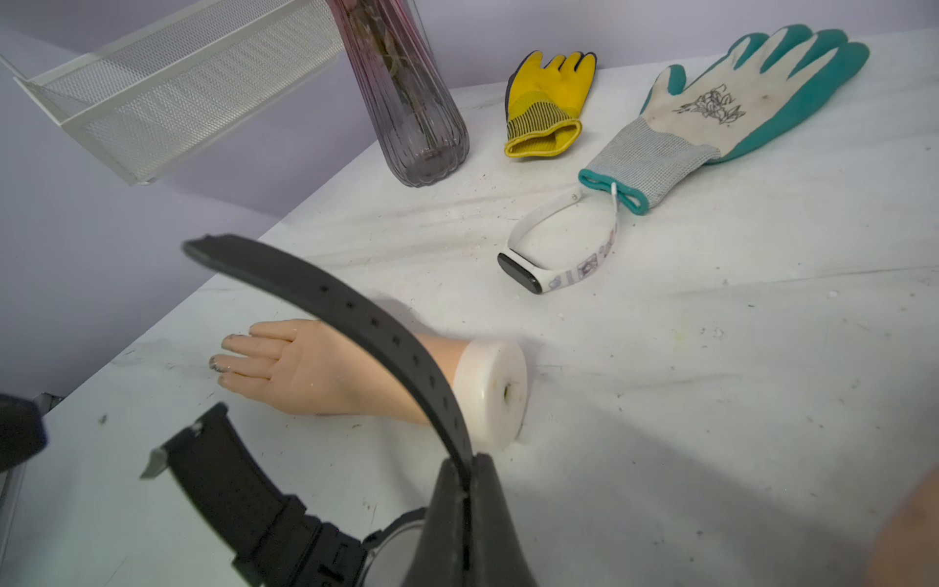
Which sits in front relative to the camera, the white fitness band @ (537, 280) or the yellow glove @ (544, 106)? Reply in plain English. Between the yellow glove @ (544, 106) and the white fitness band @ (537, 280), the nearer to the camera turns out to be the white fitness band.
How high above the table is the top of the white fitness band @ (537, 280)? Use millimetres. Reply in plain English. Measured up from the table, the highest point of the white fitness band @ (537, 280) is at 16 mm.
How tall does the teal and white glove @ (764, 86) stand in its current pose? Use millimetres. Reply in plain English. The teal and white glove @ (764, 86) rises 26 mm from the table.
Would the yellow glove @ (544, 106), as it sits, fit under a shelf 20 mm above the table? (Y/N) N
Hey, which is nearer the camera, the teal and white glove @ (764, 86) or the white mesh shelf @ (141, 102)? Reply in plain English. Of the teal and white glove @ (764, 86) and the white mesh shelf @ (141, 102), the shallower in depth is the teal and white glove.
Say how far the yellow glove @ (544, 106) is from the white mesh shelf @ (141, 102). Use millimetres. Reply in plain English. The real-world distance between the yellow glove @ (544, 106) and the white mesh shelf @ (141, 102) is approximately 373 mm.
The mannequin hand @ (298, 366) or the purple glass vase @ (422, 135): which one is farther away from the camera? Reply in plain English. Out of the mannequin hand @ (298, 366) and the purple glass vase @ (422, 135), the one further from the camera is the purple glass vase.
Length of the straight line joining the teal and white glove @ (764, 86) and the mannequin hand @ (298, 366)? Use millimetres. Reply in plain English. The vector from the teal and white glove @ (764, 86) to the mannequin hand @ (298, 366) has a length of 397 mm.
